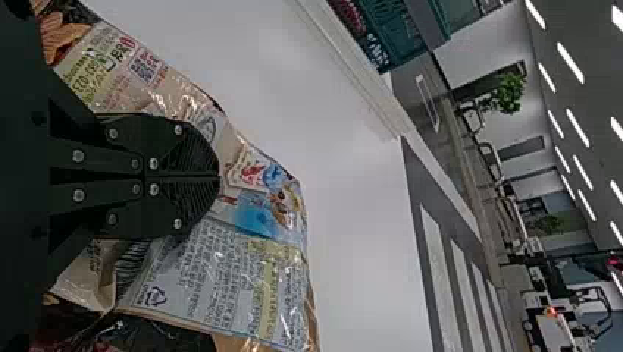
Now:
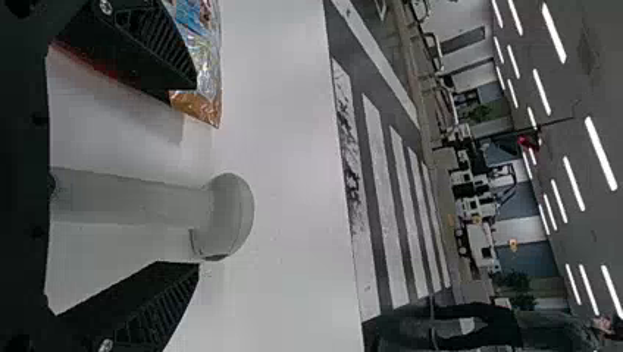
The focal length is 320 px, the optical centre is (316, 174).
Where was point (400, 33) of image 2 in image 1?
[454, 143]
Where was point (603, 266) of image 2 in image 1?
out of view
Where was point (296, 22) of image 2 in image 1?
[378, 180]
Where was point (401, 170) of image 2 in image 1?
[465, 289]
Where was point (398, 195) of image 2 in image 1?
[465, 324]
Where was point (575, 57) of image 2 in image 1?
out of view
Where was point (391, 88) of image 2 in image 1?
[449, 198]
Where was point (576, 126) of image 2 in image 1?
out of view
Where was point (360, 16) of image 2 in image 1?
[416, 130]
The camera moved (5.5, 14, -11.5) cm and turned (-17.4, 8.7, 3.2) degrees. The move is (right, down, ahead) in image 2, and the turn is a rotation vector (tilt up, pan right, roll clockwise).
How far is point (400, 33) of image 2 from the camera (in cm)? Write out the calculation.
In image 1: (454, 143)
Lens distortion: small
Corrected for the turn = (454, 143) rotated by (17.4, -8.7, -3.2) degrees = (403, 36)
Shift in x = 403 - 400 = 3 px, too small to triangulate
Depth by eye ≈ 713.9 cm
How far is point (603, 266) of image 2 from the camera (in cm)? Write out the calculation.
In image 1: out of view, so can't triangulate
Depth by eye ≈ 647.0 cm
